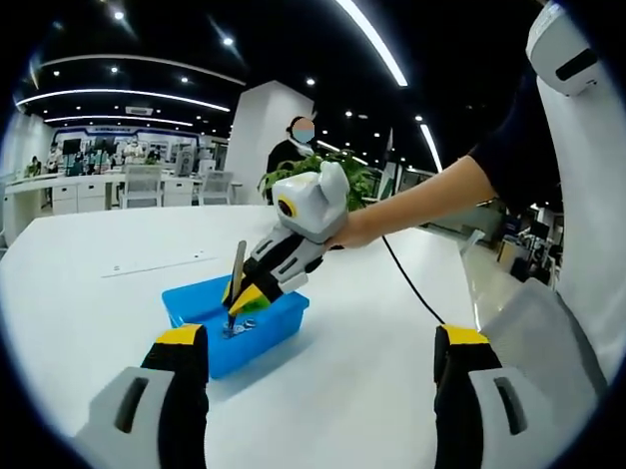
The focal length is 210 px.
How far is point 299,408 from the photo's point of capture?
6.20 inches

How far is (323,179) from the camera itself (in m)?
0.21

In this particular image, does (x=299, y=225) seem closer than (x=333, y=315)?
Yes

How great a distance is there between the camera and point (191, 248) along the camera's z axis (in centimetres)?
46.5

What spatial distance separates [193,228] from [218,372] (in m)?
0.56

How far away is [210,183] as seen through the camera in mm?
2560

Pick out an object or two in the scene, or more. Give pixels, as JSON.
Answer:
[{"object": "container", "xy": [211, 347]}]

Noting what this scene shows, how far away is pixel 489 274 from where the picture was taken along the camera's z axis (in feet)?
11.06

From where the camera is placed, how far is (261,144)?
9.868ft

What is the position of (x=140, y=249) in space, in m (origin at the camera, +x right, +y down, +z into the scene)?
(-0.416, 0.037, 0.380)

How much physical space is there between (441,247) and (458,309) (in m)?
0.80

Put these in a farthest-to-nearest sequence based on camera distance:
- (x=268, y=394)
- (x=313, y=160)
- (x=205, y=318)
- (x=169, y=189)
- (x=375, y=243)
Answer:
(x=169, y=189), (x=375, y=243), (x=313, y=160), (x=205, y=318), (x=268, y=394)

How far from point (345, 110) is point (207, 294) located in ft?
15.28

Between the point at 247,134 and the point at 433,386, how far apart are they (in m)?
3.77

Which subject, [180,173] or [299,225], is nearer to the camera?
[299,225]

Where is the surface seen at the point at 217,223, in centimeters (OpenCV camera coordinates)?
(-35.7, -4.3, 72.9)

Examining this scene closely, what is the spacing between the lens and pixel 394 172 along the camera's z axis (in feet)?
6.65

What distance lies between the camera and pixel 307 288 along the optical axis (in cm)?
41.1
